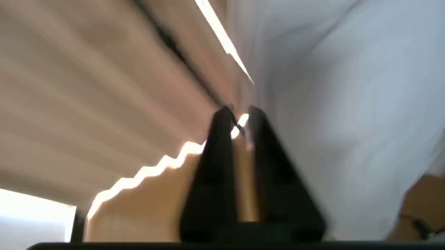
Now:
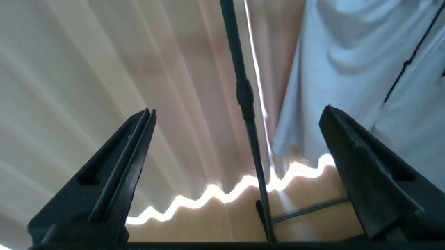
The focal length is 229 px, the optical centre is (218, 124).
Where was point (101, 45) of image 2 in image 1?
[53, 23]
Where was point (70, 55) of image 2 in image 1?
[31, 40]
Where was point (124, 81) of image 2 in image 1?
[89, 53]
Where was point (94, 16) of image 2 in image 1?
out of view
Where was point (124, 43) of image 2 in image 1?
[71, 16]
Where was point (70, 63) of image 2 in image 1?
[35, 48]
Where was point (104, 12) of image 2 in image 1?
out of view
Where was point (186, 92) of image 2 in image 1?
[150, 48]
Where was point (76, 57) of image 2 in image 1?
[38, 41]
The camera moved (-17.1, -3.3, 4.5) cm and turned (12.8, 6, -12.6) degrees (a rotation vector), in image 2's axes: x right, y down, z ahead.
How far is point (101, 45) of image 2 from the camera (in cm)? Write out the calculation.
Match in image 1: (53, 23)
Lens distortion: small
Corrected for the turn = (53, 23) rotated by (-12.8, -6, 12.6) degrees = (52, 39)
Parallax in x = 52 - 101 = -49 px
Pixels from centre = 52 - 218 = -166 px
Depth = (focal length · move right - pixels from centre · move ahead) / parallax = (229 · (-17.1) - (-166) · 4.5) / (-49) = (-3915.9 - (-747)) / (-49) = -3168.9 / (-49) = 64.7 cm
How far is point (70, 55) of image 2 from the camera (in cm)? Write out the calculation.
Match in image 1: (31, 40)
Lens distortion: small
Corrected for the turn = (31, 40) rotated by (-12.8, -6, 12.6) degrees = (23, 48)
Parallax in x = 23 - 70 = -47 px
Pixels from centre = 23 - 218 = -195 px
Depth = (focal length · move right - pixels from centre · move ahead) / parallax = (229 · (-17.1) - (-195) · 4.5) / (-47) = (-3915.9 - (-877.5)) / (-47) = -3038.4 / (-47) = 64.6 cm
